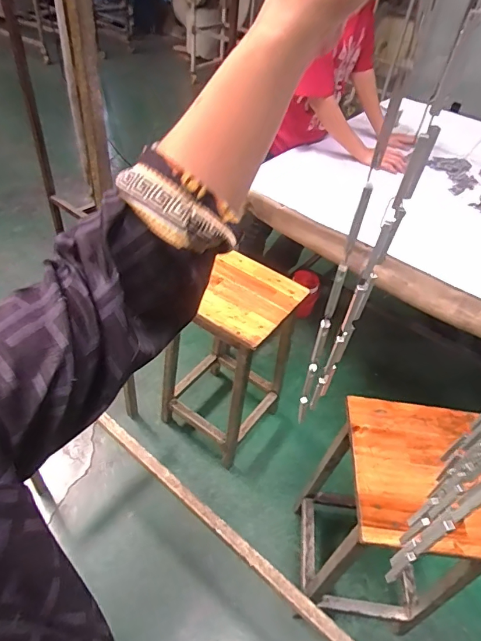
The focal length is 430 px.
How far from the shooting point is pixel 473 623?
119.8 cm

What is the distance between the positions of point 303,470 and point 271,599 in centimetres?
40.4

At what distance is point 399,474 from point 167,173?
2.506 feet

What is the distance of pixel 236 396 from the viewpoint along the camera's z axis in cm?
122.7

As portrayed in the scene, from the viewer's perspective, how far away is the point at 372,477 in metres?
0.82

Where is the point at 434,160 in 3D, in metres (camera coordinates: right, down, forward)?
(0.674, -0.557, 1.493)

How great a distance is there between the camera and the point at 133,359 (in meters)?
0.31

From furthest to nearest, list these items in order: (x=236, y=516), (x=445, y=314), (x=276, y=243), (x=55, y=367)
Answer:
(x=276, y=243), (x=236, y=516), (x=445, y=314), (x=55, y=367)

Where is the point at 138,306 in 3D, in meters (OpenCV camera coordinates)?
(-0.075, -0.010, 0.315)

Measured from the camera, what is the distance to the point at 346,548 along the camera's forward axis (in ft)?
2.79

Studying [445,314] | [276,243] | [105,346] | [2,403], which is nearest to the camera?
[2,403]

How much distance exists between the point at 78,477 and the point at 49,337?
4.442 feet

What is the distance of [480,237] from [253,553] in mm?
1077

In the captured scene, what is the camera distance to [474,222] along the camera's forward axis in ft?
4.22

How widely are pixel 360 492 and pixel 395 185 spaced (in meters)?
1.00

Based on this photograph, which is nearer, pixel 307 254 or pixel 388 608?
pixel 388 608

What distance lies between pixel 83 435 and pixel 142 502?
0.32m

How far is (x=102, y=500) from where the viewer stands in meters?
1.40

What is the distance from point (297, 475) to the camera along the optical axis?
1.48 meters

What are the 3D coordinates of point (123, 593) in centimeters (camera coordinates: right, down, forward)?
(-33.2, 77.1, 121.6)

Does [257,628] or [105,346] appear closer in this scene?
[105,346]

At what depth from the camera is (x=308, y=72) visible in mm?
1323
